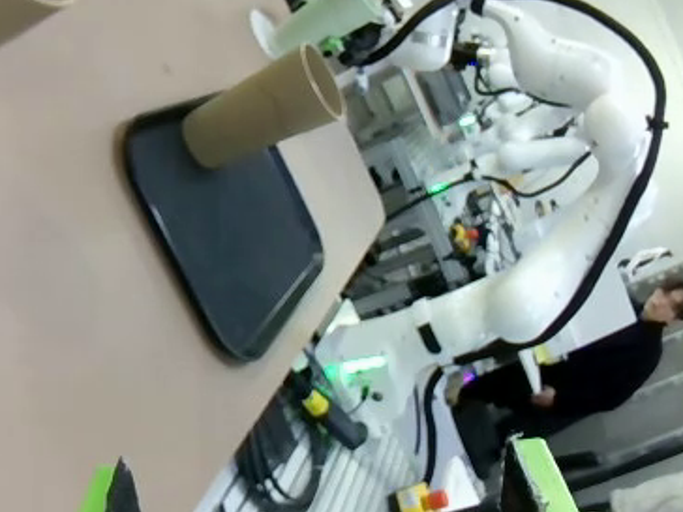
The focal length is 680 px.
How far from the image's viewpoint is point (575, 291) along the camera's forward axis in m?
1.071

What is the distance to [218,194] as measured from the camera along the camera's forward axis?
0.730m

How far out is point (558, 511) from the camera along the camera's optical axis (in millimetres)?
114

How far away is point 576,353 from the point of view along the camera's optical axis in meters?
2.781

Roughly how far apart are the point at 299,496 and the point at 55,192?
2.026ft

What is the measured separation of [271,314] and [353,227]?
0.389 metres

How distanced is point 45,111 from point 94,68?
10.4 cm

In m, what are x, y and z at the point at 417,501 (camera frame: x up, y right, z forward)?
(-0.448, 0.144, 1.194)

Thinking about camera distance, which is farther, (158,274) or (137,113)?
(137,113)

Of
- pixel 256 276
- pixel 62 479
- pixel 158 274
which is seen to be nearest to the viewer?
pixel 62 479

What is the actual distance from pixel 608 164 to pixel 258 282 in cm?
68.4

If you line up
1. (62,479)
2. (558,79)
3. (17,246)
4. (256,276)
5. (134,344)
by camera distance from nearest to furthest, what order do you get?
(62,479) → (17,246) → (134,344) → (256,276) → (558,79)

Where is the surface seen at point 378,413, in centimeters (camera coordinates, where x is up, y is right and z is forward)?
(-27.5, 6.6, 117.8)

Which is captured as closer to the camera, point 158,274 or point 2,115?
point 2,115

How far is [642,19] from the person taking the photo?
4.977m

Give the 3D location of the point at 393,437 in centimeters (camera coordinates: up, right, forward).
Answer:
(-36.0, 10.5, 132.5)

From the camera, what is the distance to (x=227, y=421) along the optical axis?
0.599m

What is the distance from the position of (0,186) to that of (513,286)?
82.0cm

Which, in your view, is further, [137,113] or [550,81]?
[550,81]

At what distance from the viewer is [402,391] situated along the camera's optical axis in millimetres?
1193

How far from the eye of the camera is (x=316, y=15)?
103.0cm

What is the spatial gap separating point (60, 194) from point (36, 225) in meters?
0.045

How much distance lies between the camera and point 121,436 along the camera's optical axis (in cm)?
47.1
